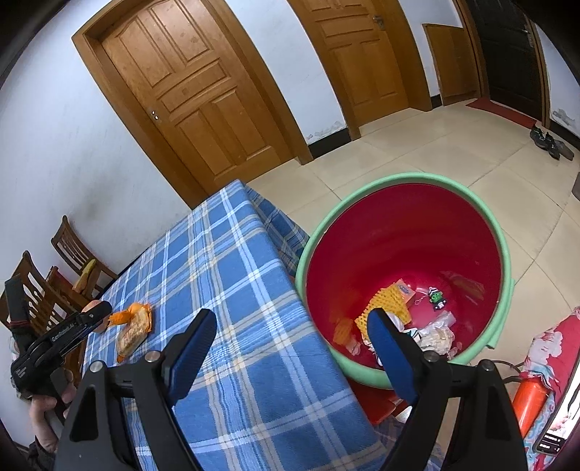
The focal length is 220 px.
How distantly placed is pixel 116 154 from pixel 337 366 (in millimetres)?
1727

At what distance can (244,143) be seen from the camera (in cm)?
156.7

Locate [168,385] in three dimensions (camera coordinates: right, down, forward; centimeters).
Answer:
(-4.5, 4.9, 6.2)

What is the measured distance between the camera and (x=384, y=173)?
3.783 ft

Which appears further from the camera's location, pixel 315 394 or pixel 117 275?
pixel 117 275

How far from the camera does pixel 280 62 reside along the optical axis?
3.427 ft

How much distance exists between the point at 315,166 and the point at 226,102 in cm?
82.8

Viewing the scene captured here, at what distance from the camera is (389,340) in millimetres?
85

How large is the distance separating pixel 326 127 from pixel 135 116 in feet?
4.503

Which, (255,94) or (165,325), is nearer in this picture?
(165,325)

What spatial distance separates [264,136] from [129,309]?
1.628 meters

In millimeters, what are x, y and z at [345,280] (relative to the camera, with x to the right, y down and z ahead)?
(86, 45, 343)

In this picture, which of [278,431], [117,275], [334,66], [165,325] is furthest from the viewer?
[117,275]

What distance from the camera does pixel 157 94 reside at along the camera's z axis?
3.606 feet

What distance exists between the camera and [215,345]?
20.3 centimetres

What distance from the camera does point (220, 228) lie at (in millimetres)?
336

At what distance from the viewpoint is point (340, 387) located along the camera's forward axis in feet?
0.443

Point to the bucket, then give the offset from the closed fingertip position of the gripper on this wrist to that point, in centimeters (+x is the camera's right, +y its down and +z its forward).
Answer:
(405,182), offset (14.8, -12.7, 12.3)
